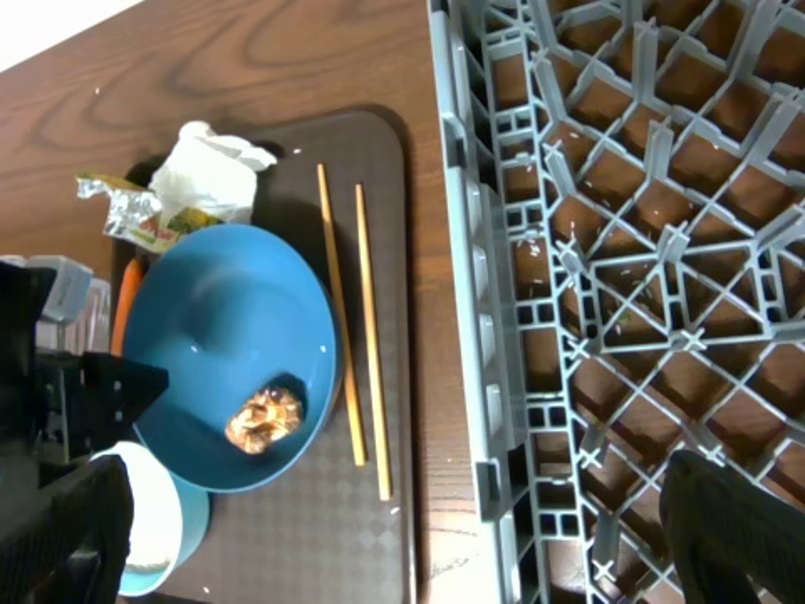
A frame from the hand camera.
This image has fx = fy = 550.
1. How much left-right adjustment before the fingers are lined up with the bowl near <228, 324>? [mm]
150 millimeters left.
2. How far in front of the end effector tip, along its axis, is the bowl near <228, 324>? [mm]
344 millimeters.
